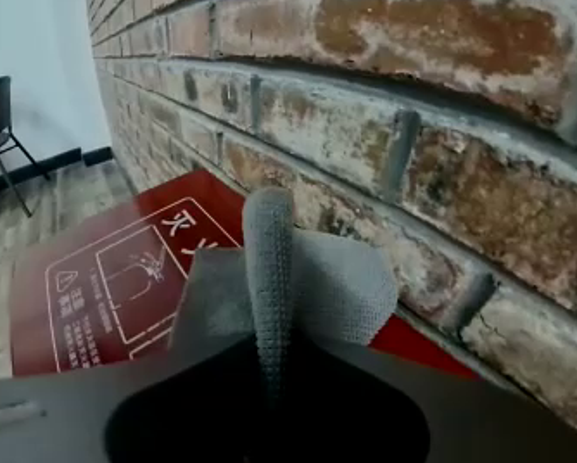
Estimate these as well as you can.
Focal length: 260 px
Tell me how far into the scene the surface at (44, 164) sits, measured from the camera. Give it in centimeters. A rough figure will do. Answer in JSON.
Answer:
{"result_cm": 128}
How much distance lies between the cloth near (270, 272) and the surface at (394, 31), point to point? Give it in centimeters. A rough figure will do. Answer in JSON.
Answer:
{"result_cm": 11}
Distance to the surface at (139, 145) exceeds distance to the surface at (394, 31) by how much? Give it in centimeters. A rough figure will do. Answer in JSON.
Answer:
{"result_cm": 54}
In the actual world, the surface at (44, 164) is how far from the surface at (439, 6)? Give it in centimeters. A rough figure will do. Answer in JSON.
Answer:
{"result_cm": 208}
What is the depth value of the cloth near (270, 272)? Give it in centimeters. A rough figure will do. Answer in JSON.
Answer:
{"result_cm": 10}
What depth would a depth sensor at the camera report for the surface at (484, 44)? Give it in centimeters. A rough figure will do. Answer in JSON.
Answer:
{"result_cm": 7}
